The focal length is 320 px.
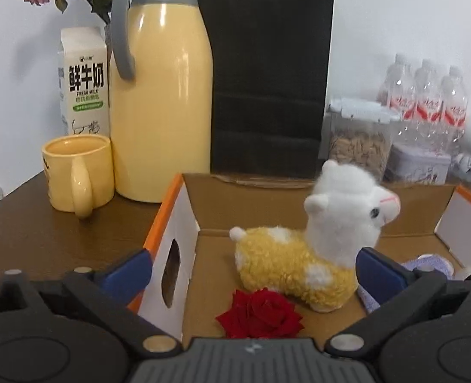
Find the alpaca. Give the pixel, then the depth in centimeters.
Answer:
[313, 254], 22.4 centimeters

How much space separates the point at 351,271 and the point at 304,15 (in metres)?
0.379

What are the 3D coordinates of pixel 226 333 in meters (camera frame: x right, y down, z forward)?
(-0.008, 0.105, 0.223)

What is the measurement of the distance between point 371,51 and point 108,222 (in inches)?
21.07

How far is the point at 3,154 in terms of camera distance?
698mm

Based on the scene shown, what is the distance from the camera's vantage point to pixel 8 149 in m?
0.689

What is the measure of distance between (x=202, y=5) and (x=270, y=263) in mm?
411

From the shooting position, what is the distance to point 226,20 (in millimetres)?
448

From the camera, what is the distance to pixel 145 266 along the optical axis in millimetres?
131

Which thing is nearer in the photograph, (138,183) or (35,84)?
(138,183)

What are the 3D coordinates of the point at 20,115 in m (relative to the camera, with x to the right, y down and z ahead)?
(-0.538, -0.177, 0.649)

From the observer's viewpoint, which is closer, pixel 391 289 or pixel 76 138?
pixel 391 289

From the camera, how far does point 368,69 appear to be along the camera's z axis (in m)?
0.545

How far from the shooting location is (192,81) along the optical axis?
1.214ft

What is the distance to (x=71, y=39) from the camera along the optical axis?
41.2cm

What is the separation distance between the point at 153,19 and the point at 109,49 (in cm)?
15.3

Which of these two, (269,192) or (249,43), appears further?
(249,43)

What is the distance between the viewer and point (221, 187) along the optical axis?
1.059 feet
